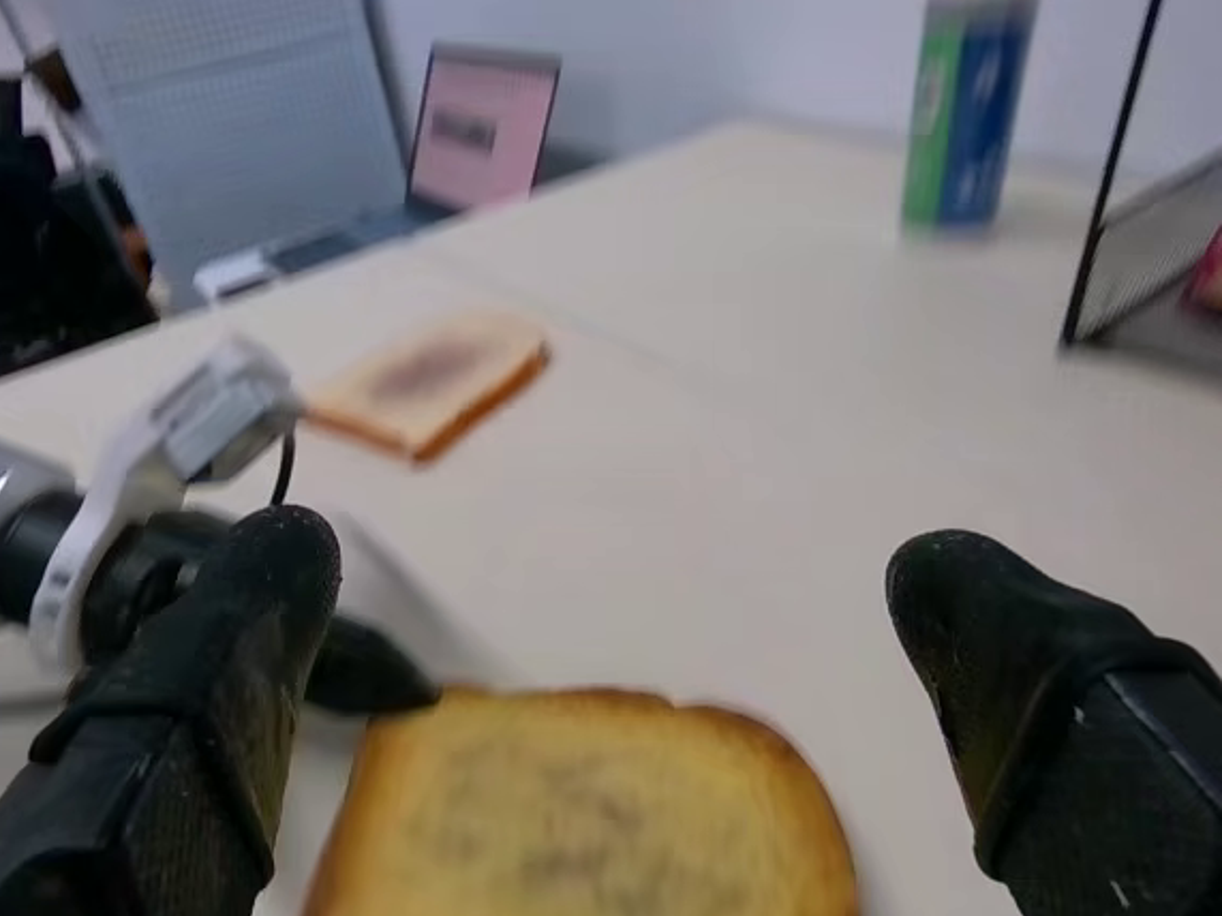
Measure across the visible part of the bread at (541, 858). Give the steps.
True span ≈ 13.6 cm
Endpoints: (324, 858), (850, 858)
Span in pixels = 850 - 324 = 526 px
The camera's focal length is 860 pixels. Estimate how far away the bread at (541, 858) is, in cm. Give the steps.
Depth = focal length · true span / span in pixels = 860 · 13.6 / 526 = 22.2 cm
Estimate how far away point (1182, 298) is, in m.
0.422
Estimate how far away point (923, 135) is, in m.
0.485
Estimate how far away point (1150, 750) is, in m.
0.062
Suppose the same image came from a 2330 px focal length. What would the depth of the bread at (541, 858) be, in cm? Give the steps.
Depth = focal length · true span / span in pixels = 2330 · 13.6 / 526 = 60.2 cm
